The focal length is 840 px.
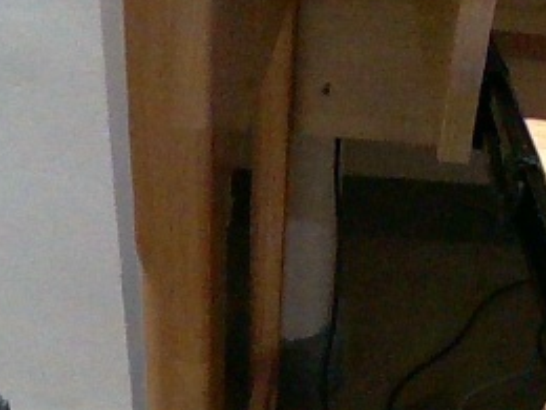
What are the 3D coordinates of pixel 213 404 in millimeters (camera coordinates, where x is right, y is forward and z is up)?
(-33, 461, -111)

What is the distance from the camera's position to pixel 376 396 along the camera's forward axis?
3.690 feet

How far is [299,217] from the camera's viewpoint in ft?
3.163

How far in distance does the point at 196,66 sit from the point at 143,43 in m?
0.023

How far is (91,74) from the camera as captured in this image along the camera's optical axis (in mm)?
681

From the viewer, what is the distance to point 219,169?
40.3cm

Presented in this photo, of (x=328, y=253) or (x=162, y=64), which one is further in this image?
(x=328, y=253)

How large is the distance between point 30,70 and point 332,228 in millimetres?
416

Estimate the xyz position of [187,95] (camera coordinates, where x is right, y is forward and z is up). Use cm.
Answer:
(-3.6, 35.6, 4.6)

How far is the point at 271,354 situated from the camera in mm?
1003

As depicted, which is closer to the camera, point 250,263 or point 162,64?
point 162,64

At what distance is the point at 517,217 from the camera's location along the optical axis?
29.2 centimetres

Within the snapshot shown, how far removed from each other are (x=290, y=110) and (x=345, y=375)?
1.472 ft

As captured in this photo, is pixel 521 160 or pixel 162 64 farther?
pixel 162 64

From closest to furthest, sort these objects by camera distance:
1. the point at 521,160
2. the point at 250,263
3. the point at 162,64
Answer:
the point at 521,160 → the point at 162,64 → the point at 250,263

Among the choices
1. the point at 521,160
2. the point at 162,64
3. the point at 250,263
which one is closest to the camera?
the point at 521,160

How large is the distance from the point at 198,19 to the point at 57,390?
1.999 ft

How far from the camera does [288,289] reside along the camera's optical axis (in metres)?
1.007

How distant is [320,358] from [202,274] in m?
0.674

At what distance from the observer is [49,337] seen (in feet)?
2.688

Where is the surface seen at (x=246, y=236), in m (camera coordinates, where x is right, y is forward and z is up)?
(-0.030, 0.939, -0.036)

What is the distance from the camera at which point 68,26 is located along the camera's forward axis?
663mm

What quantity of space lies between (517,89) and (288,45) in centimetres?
48.0
